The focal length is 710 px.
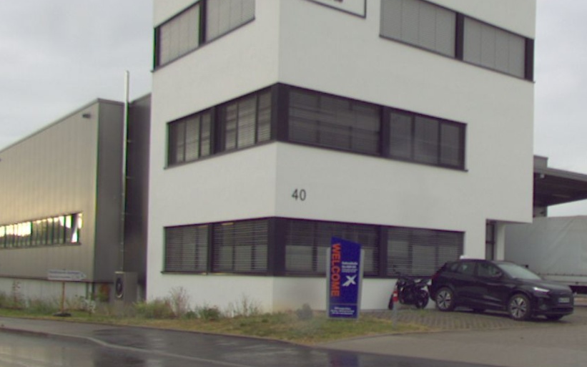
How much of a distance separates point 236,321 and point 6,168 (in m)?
29.7

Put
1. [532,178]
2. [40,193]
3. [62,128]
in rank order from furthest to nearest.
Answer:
[40,193], [62,128], [532,178]

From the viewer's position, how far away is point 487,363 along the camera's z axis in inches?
426

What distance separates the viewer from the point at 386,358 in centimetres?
1172

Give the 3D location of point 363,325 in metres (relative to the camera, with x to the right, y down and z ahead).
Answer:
(1.65, 3.24, 16.58)

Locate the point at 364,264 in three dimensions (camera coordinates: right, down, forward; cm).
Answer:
(171, 189, 1708)

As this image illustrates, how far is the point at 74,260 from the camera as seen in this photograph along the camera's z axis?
1281 inches

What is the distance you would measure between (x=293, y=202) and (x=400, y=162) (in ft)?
14.4

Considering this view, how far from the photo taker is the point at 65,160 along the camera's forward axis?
1351 inches

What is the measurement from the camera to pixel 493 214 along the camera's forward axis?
25.1m

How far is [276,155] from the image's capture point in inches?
802

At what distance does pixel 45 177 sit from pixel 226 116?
55.8ft

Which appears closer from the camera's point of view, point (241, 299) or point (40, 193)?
point (241, 299)

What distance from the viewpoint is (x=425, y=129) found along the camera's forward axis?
2747 centimetres

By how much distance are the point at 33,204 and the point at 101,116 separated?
10.0 meters

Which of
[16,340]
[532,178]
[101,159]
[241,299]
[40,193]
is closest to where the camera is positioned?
[16,340]

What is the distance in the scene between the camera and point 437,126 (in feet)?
79.3

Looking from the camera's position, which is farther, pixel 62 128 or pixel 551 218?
pixel 62 128

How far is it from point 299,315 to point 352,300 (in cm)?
140

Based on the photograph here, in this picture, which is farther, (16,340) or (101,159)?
(101,159)

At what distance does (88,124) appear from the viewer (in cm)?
3210

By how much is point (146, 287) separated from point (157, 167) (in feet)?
14.4

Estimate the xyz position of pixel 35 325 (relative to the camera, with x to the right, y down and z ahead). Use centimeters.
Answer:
(-788, 426, 2267)
